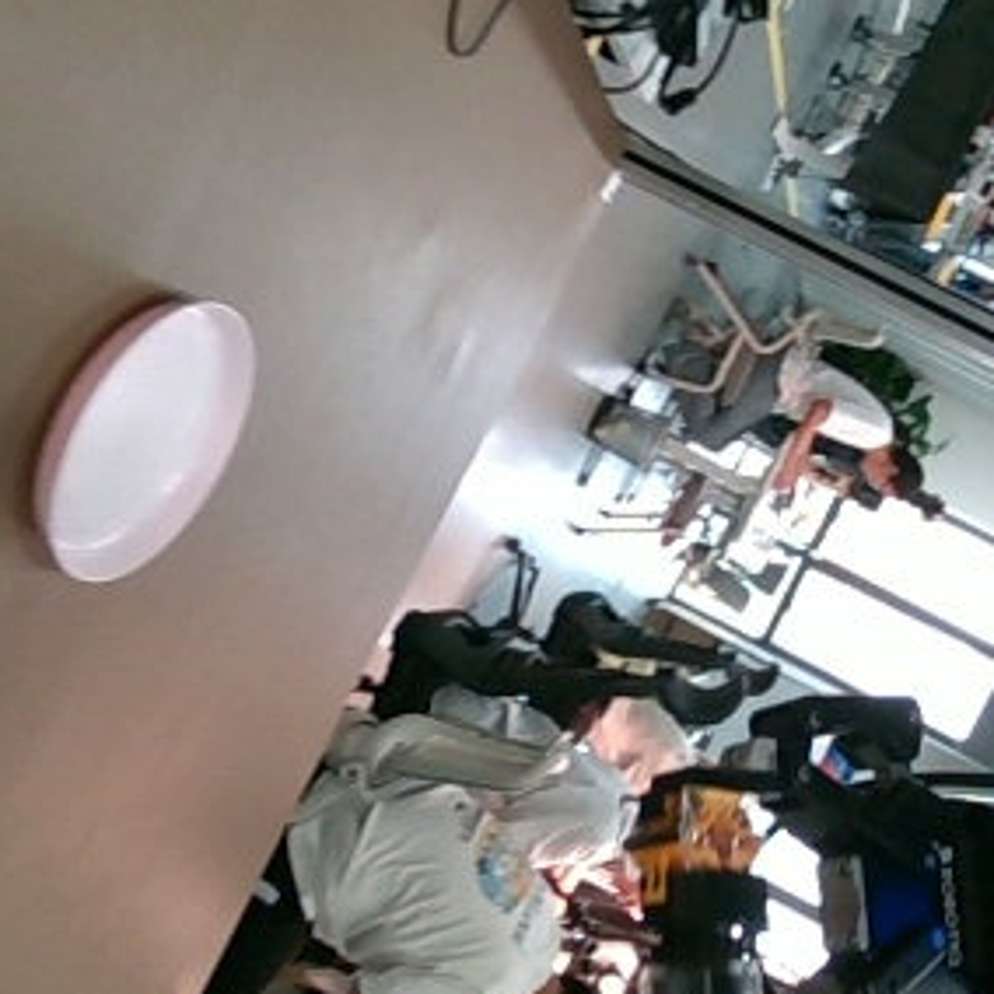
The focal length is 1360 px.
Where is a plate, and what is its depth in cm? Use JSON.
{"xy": [145, 432], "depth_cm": 80.8}
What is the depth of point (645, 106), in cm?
136.6
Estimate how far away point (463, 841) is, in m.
2.424
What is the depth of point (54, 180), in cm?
62.8
